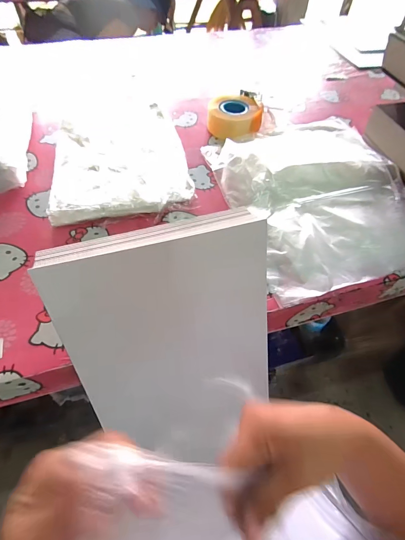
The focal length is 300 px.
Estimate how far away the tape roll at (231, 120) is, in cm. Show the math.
Opposite edges: (207, 118), (262, 118)
Actual size ≈ 13.8 cm
Apparent size = 262 - 207 = 55 px
Distance = focal length × actual size / apparent size = 300 × 13.8 / 55 = 75.3 cm
